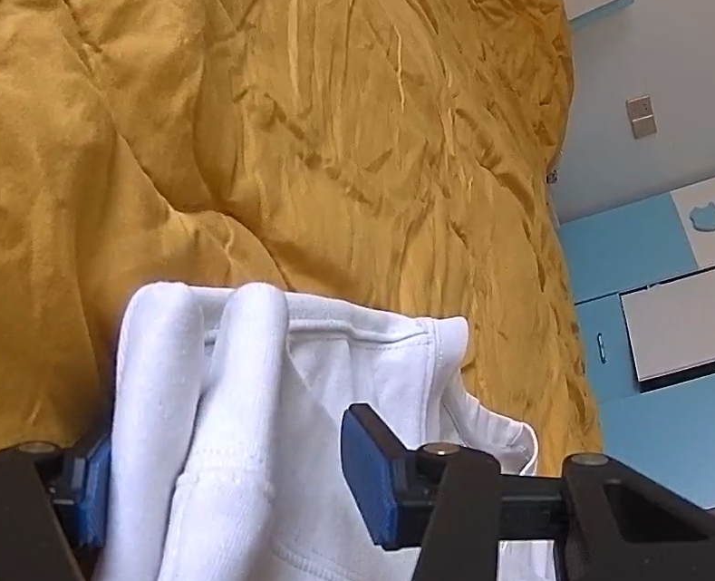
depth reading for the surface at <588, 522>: 3.1 inches
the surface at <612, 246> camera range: 92.0 inches
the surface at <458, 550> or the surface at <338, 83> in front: the surface at <458, 550>
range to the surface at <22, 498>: 3.0 inches
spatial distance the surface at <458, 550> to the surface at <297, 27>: 9.9 inches
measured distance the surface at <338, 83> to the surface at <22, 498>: 10.3 inches
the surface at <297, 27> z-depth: 10.9 inches
